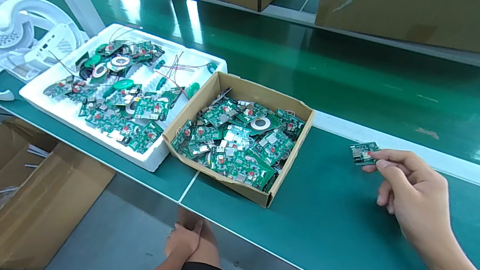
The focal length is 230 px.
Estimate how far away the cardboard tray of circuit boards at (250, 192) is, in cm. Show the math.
Edges: (185, 105), (293, 164)
Real size ≈ 22.2 cm
Size in the image = √((293 - 185)² + (164 - 105)²) = 123 px
Depth = focal length · real size / size in the image = 230 · 22.2 / 123 = 41.5 cm
